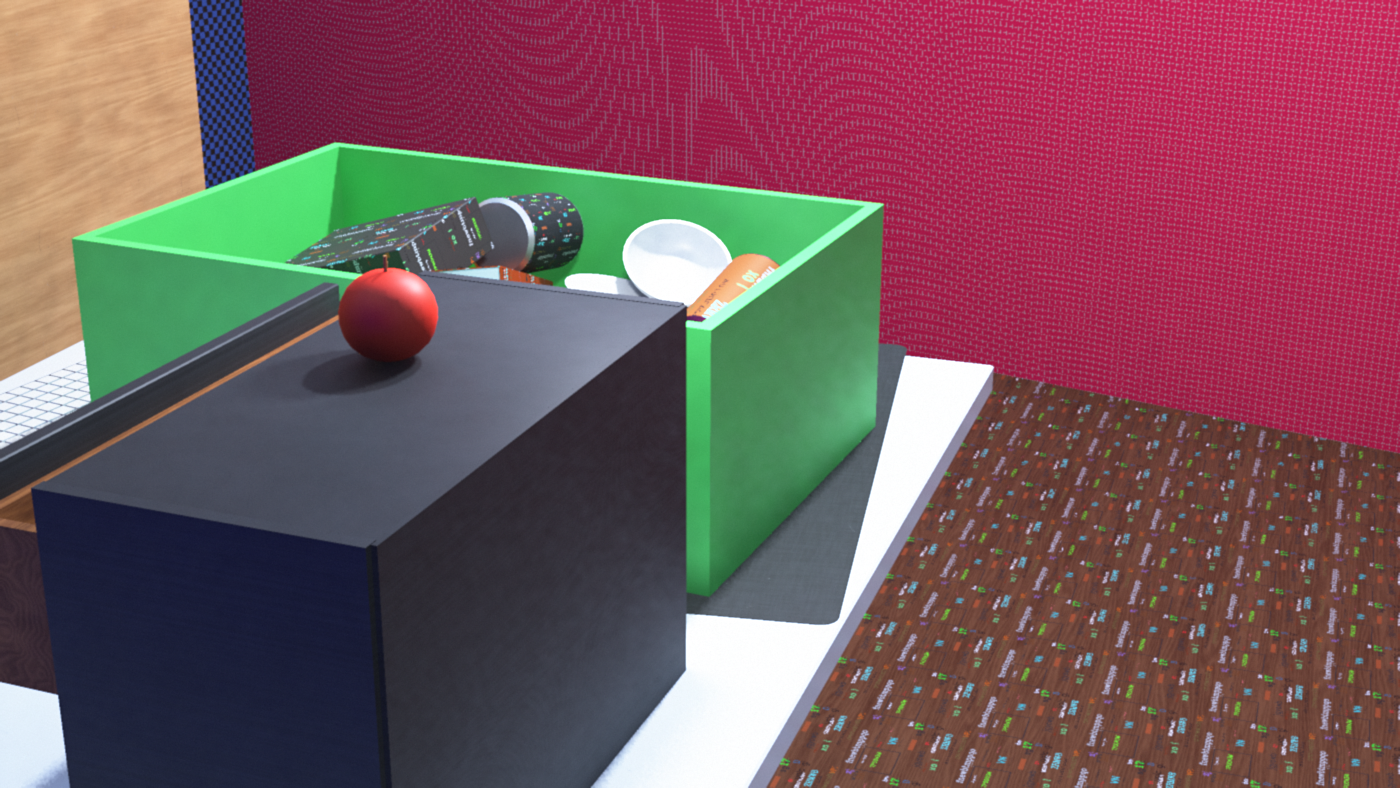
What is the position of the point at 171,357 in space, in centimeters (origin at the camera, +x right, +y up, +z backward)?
(-45.4, 3.1, -163.8)

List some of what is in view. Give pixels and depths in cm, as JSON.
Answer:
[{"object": "bowl", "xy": [674, 260], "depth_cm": 177.2}]

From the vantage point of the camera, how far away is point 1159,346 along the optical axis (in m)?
4.169

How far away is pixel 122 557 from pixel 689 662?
1.687 ft

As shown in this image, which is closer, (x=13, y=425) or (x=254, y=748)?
(x=254, y=748)

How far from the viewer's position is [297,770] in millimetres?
987

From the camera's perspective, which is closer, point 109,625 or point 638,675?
point 109,625

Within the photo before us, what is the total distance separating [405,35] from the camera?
505.5 cm

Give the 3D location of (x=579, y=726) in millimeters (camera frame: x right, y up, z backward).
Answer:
(-76, -210, -1202)

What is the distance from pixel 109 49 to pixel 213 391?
1.055 m

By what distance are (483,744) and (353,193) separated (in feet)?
3.354

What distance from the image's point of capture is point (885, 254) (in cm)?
446.9

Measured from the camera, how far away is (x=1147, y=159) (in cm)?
405.7

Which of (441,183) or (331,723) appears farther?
(441,183)

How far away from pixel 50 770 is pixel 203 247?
2.166 ft

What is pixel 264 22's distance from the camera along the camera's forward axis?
5.315m

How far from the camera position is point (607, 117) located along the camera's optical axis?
478.1cm

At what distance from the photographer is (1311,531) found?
11.770ft
